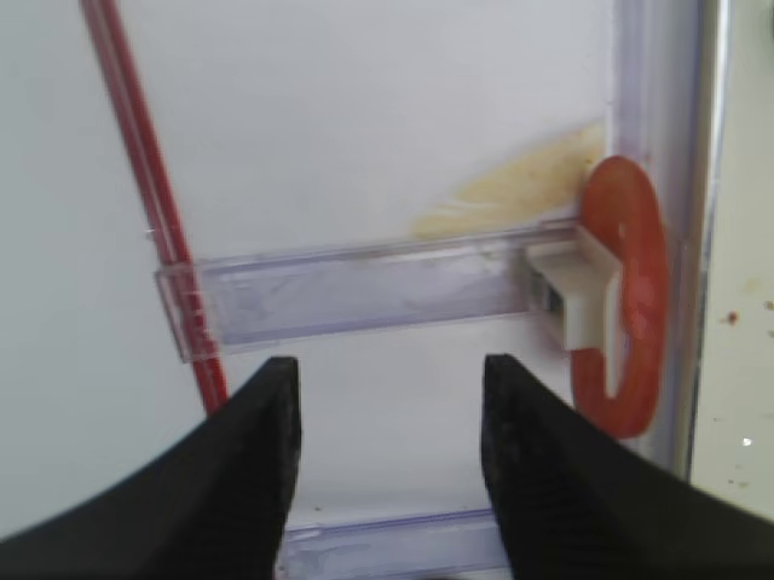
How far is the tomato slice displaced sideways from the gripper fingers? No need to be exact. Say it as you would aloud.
Seventy millimetres to the right.
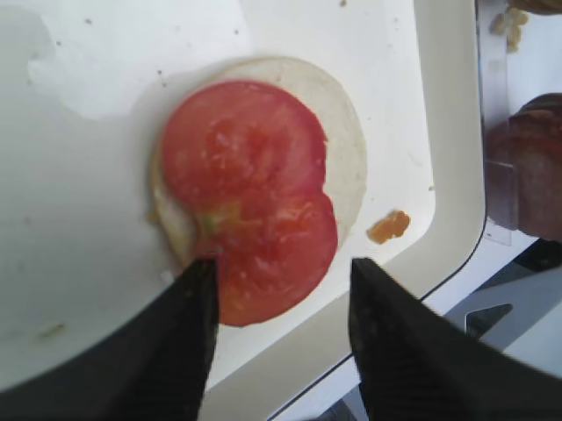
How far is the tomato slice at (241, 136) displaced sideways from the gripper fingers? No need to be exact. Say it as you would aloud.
Fourteen millimetres to the left.
